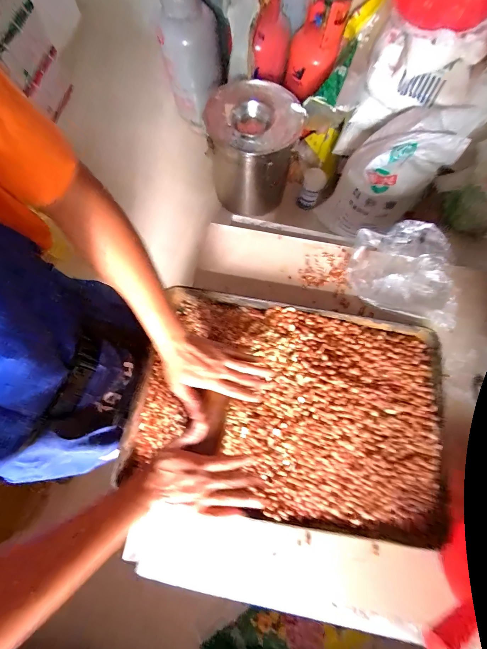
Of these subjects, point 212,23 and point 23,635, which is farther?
point 212,23

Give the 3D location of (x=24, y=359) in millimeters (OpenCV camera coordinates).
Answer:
(-221, 35, 271)

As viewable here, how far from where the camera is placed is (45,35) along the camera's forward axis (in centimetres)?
127.6

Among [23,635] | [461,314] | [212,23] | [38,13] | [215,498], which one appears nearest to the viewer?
[23,635]

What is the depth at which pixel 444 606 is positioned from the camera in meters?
0.418

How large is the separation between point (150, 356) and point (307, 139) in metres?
1.717

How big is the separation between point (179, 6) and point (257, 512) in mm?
1620

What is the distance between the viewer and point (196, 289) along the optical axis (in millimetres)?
567

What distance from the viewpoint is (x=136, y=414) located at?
51.2 centimetres

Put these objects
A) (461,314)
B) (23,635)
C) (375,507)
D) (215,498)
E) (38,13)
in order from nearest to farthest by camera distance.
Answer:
(23,635) < (215,498) < (375,507) < (461,314) < (38,13)

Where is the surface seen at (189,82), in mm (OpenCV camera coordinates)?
(-242, -1079, 1197)

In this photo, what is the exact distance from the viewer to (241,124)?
3.642 feet

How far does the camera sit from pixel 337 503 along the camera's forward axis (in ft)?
1.540

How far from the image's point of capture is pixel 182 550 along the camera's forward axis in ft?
1.606

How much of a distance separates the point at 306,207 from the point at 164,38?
3.361ft

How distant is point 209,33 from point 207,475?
1475 millimetres

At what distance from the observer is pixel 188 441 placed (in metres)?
0.431

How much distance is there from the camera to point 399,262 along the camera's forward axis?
634 mm

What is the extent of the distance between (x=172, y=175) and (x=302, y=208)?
893mm

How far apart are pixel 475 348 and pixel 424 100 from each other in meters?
1.369

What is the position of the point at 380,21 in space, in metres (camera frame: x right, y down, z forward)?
(0.744, -1.652, 1.464)

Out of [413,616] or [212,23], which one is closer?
[413,616]

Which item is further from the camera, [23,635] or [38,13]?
[38,13]
